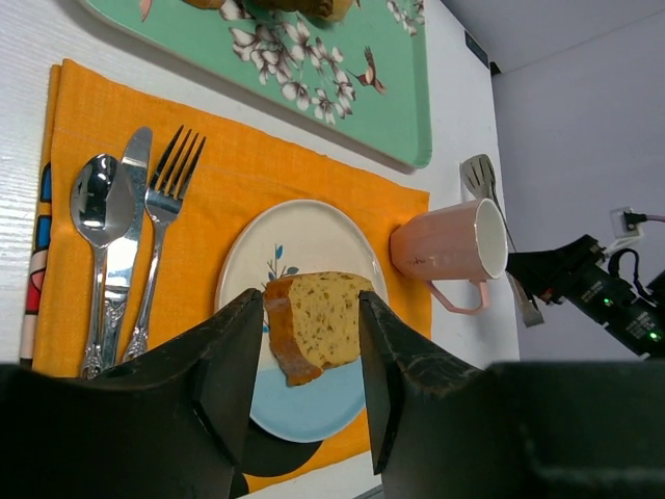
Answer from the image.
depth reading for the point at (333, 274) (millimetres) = 351
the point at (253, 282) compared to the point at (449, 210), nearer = point at (253, 282)
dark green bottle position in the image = not found
